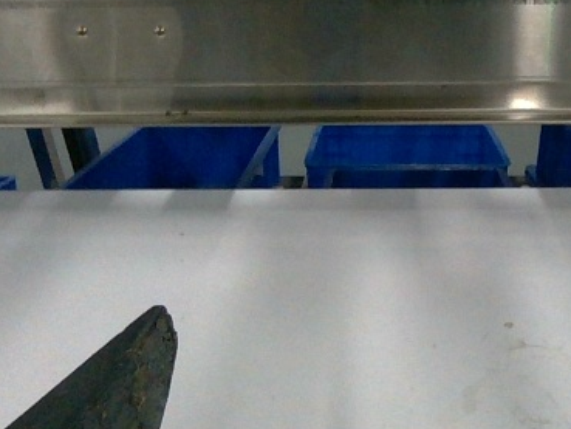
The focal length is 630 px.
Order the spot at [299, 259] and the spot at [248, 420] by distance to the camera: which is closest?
the spot at [248, 420]
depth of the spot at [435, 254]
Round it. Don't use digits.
forty-seven centimetres
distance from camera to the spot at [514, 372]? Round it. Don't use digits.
thirty-six centimetres
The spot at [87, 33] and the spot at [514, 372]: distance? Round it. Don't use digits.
thirty-seven centimetres
